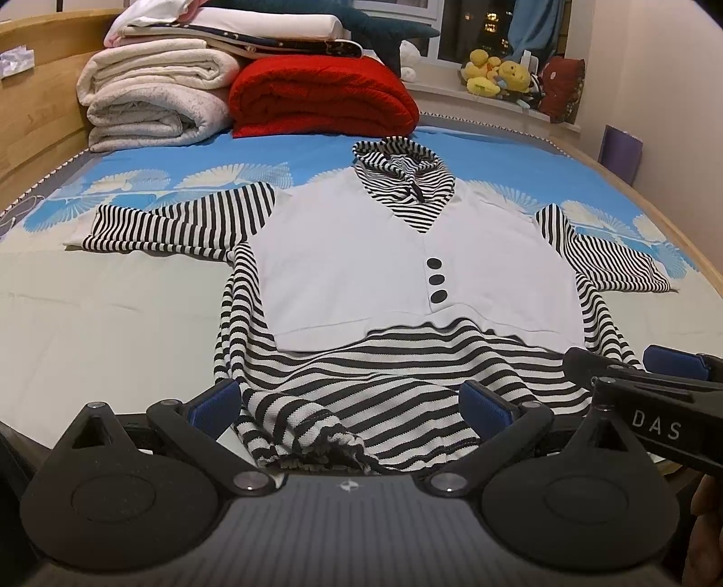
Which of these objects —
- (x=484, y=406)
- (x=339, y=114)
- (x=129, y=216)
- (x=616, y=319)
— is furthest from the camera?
(x=339, y=114)

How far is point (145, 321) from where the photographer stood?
331 mm

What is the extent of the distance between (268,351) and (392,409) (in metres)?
0.127

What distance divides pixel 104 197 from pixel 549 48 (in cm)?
235.3

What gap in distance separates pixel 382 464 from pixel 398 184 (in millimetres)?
543

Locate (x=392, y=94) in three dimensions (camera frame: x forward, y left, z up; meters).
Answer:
(0.847, -0.107, 0.606)

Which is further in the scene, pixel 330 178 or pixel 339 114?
pixel 339 114

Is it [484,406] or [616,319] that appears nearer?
[484,406]

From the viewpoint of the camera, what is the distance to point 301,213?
50.4 cm

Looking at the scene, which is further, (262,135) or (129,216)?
(262,135)

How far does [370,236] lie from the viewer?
1.564 ft

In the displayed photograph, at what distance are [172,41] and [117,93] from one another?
0.246 m

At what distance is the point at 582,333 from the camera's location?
0.349 m

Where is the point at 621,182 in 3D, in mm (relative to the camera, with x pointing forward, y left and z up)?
(895, -985, 443)

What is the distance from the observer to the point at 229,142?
0.867 meters

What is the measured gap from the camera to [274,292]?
36.5 cm

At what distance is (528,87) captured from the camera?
4.150 feet

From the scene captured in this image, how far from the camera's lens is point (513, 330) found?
349 mm

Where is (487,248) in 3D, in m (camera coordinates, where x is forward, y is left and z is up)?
(0.485, -0.203, 0.082)

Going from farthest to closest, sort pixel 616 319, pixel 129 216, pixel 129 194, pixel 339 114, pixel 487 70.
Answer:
pixel 487 70 → pixel 339 114 → pixel 129 194 → pixel 129 216 → pixel 616 319

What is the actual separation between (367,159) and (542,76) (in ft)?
4.686

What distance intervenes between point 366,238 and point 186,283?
0.252 metres

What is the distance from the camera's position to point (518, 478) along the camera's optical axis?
5.6cm
